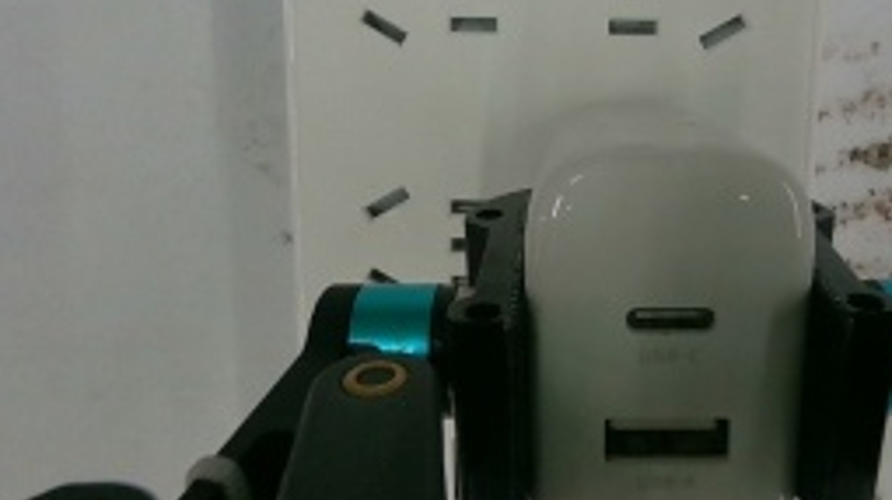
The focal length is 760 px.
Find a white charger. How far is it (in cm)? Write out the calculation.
Location: (673, 222)
Opposite edges: (536, 349), (802, 349)
Span in the image = 802 − 536 = 266 px
Physical span ≈ 2.9 cm
Distance = focal length × physical span ÷ span in the image = 760 × 2.9 ÷ 266 = 8.3 cm
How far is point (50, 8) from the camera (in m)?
0.147
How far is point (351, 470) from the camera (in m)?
0.059
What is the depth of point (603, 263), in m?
0.080
